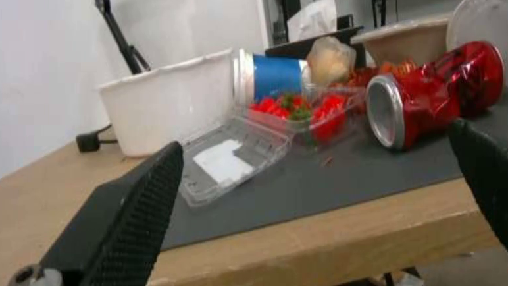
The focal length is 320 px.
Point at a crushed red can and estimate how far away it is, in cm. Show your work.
Pixel: (412, 105)
Edge pixels: (369, 120), (504, 70)
Size in pixels = sqrt((504 - 369)**2 + (120 - 70)**2) = 144 px
True size ~ 13.2 cm
Distance = focal length * true size / size in pixels = 320 * 13.2 / 144 = 29.3 cm
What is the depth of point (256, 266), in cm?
19.8
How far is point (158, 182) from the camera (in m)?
0.103
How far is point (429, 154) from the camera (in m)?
0.272
